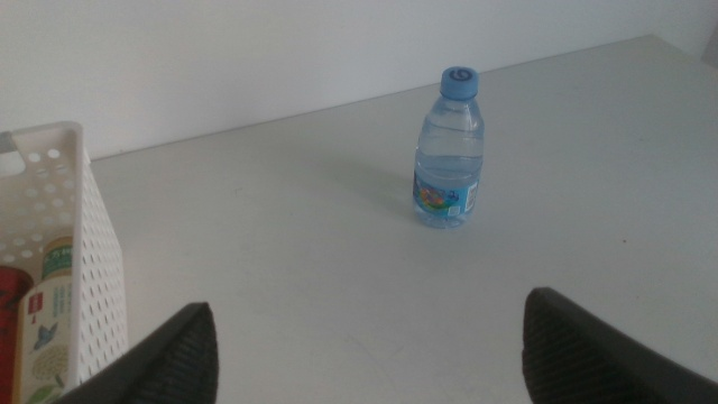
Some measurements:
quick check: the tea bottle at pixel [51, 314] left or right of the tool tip left
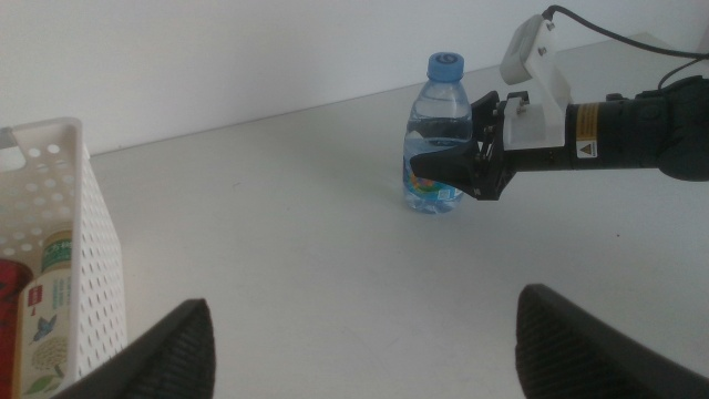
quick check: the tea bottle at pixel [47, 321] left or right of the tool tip left
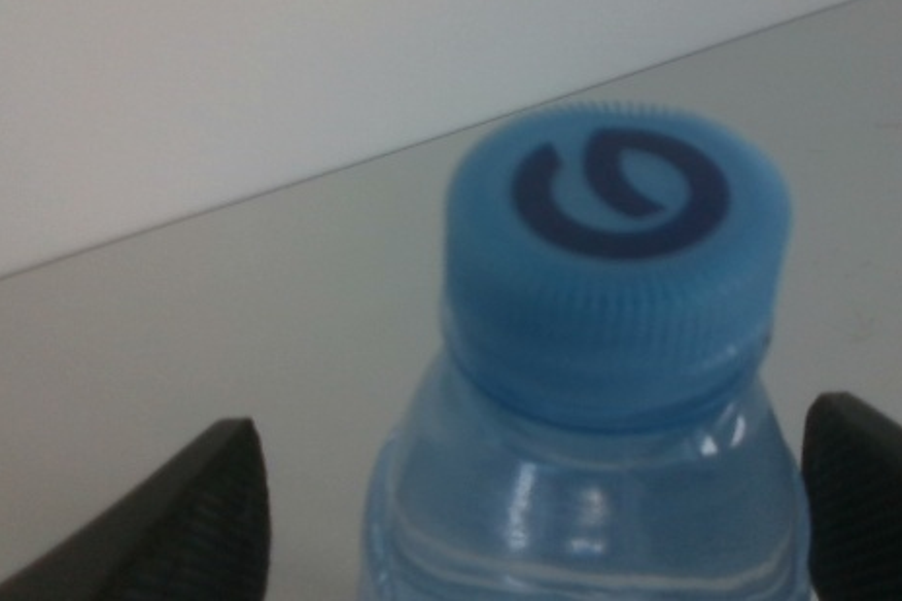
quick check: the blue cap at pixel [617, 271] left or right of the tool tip right
